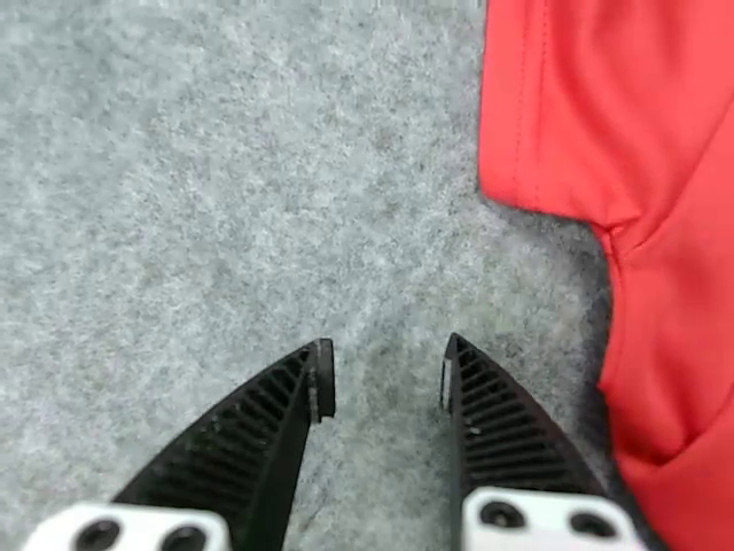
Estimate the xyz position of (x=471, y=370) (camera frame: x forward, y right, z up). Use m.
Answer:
(0.119, 0.027, -0.023)

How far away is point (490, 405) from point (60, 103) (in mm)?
142

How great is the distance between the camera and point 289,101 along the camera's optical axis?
15.0 cm

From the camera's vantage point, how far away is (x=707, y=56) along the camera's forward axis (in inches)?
5.12

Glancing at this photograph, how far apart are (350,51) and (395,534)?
13.4 cm

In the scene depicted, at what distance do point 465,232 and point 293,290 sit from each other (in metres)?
0.051

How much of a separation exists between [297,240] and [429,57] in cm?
6.4

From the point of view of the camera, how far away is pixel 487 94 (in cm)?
14.5

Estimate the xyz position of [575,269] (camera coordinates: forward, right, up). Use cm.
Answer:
(14.5, 6.1, 0.0)

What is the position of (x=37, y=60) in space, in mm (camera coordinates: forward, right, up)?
(152, -92, 60)

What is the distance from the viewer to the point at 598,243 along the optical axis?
145 millimetres

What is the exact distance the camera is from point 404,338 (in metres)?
0.143

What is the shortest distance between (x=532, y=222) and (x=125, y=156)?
0.382 feet

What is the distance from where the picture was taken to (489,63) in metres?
0.146

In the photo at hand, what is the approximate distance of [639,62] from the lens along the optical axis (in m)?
0.137

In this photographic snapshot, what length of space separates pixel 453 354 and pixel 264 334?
0.052 metres

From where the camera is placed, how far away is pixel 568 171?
5.45 inches

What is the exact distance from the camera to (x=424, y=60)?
0.491ft
